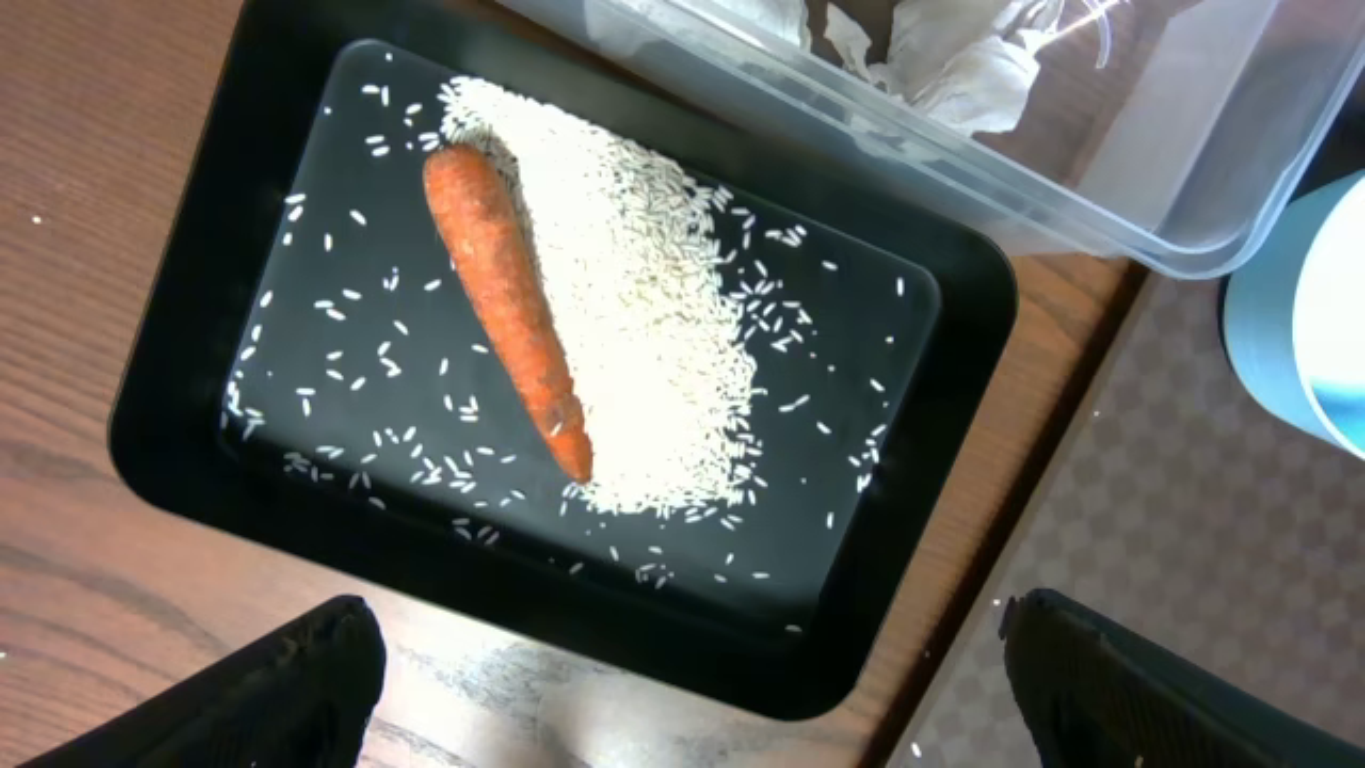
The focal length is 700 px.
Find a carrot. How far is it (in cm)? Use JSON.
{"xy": [508, 310], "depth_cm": 24.6}
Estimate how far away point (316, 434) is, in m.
0.267
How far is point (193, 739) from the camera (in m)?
0.064
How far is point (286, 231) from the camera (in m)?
0.258
